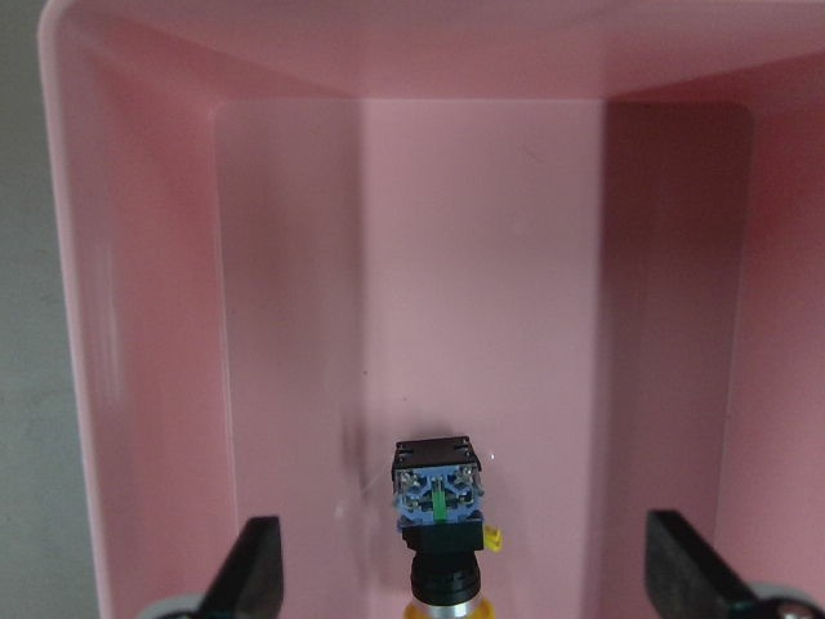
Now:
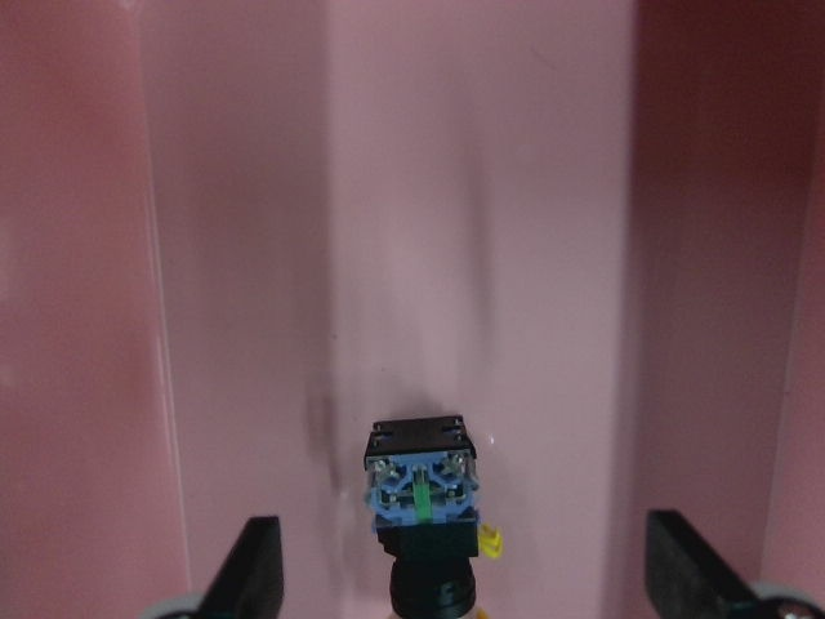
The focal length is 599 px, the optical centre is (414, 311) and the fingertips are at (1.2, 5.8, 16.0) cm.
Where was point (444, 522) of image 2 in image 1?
[456, 522]
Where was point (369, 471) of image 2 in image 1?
[396, 481]
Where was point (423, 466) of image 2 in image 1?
[440, 477]
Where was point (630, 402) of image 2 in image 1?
[604, 425]
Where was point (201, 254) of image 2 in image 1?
[258, 306]
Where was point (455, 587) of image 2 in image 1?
[465, 575]
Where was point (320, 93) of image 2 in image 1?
[356, 181]
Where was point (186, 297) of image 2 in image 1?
[245, 340]
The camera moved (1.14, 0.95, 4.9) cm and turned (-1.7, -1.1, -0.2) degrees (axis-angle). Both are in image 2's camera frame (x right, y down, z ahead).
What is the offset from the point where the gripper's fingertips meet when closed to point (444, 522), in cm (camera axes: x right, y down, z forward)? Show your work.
Same point in image 1: (456, 522)
Lens distortion: small
Without the rotation = (456, 522) rotated by (1.7, 1.1, 0.2) degrees = (466, 503)
Disparity in x = 466 - 444 = 22 px
Pixels from centre = 466 - 414 = 52 px
Depth = (focal length * move right - pixels from centre * move ahead) / disparity = (599 * 1.14 - 52 * 4.9) / 22 = (682.86 - 254.8) / 22 = 428.06 / 22 = 19.5 cm
Right of the camera = (x - centre x) * depth / focal length = (444 - 414) * 19.5 / 599 = 1.0 cm
Down from the camera = (y - centre y) * depth / focal length = (522 - 311) * 19.5 / 599 = 6.9 cm
Offset = (right, down, depth) - fingertips = (1.0, 6.9, 19.5) - (1.2, 5.8, 16.0) = (-0.2, 1.1, 3.5) cm
Would the fingertips close on that exact spot? no
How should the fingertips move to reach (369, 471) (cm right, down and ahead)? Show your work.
Same point in image 1: (396, 481)
Lens distortion: small
Without the rotation = (396, 481) rotated by (1.7, 1.1, 0.2) degrees = (407, 462)
Disparity in x = 407 - 369 = 38 px
Pixels from centre = 407 - 414 = -7 px
Depth = (focal length * move right - pixels from centre * move ahead) / disparity = (599 * 1.14 - (-7) * 4.9) / 38 = (682.86 - (-34.3)) / 38 = 717.16 / 38 = 18.9 cm
Right of the camera = (x - centre x) * depth / focal length = (369 - 414) * 18.9 / 599 = -1.4 cm
Down from the camera = (y - centre y) * depth / focal length = (471 - 311) * 18.9 / 599 = 5.0 cm
Offset = (right, down, depth) - fingertips = (-1.4, 5.0, 18.9) - (1.2, 5.8, 16.0) = (-2.6, -0.8, 2.9) cm
Would the fingertips close on that exact spot? no
